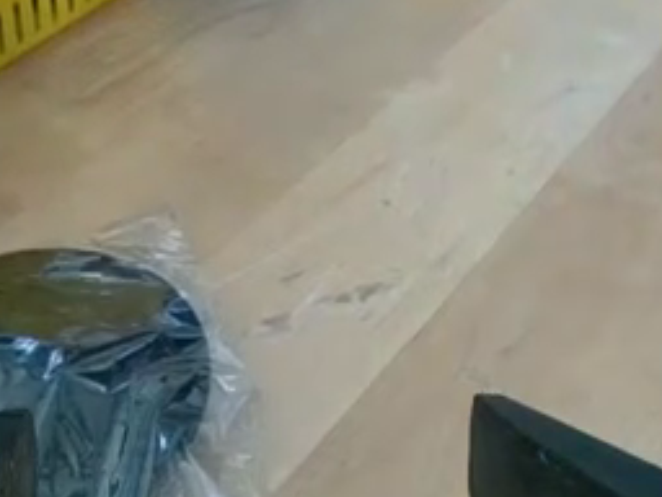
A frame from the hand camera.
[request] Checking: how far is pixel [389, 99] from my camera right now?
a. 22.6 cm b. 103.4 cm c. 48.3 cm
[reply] a
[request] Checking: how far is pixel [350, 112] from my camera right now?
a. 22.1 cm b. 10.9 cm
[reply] a
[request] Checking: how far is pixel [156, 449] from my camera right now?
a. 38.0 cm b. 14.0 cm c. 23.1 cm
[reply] b
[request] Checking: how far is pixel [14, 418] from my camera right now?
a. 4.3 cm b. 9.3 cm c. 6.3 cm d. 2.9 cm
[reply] b
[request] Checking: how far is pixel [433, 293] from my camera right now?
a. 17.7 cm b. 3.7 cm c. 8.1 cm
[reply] a
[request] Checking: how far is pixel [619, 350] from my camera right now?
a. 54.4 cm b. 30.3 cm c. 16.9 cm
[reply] c
